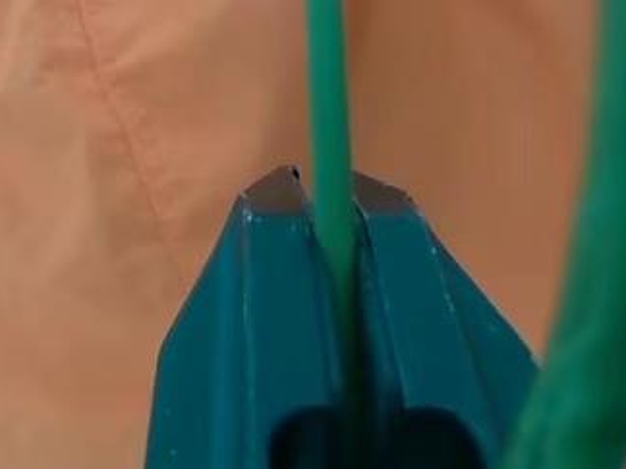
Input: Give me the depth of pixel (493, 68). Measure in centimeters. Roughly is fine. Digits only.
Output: 19
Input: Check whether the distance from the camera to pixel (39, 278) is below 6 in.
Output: no
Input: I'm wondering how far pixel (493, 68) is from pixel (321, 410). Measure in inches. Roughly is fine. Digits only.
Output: 6
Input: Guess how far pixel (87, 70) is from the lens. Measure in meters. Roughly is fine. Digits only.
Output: 0.19
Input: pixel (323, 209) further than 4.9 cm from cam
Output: yes
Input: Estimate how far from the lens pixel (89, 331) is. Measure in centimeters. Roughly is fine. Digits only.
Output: 18
